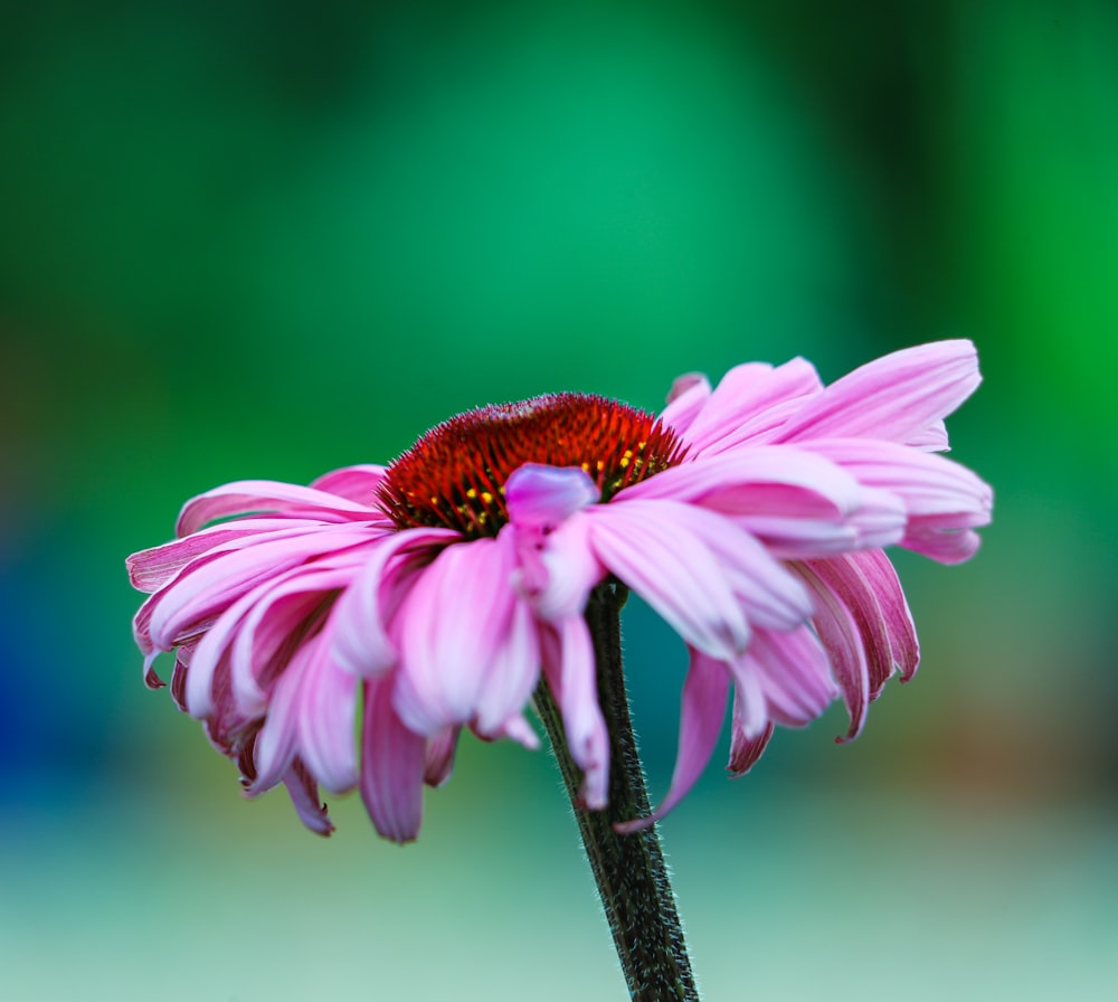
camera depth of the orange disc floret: 8.4 inches
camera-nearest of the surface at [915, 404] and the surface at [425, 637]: The surface at [425, 637]
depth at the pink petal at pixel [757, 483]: 6.9 inches
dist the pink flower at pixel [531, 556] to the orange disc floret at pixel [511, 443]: 1.8 inches
